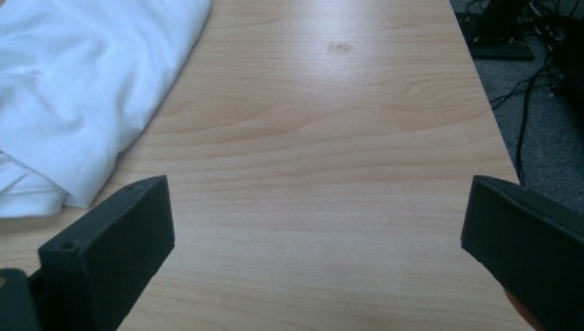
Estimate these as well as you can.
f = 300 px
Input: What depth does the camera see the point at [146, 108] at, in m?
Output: About 0.189 metres.
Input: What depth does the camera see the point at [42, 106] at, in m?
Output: About 0.174 metres.
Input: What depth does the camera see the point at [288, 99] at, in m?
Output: About 0.201 metres.
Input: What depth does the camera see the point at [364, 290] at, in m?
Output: About 0.138 metres.
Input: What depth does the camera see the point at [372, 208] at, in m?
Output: About 0.159 metres.
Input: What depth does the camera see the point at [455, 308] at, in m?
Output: About 0.134 metres.
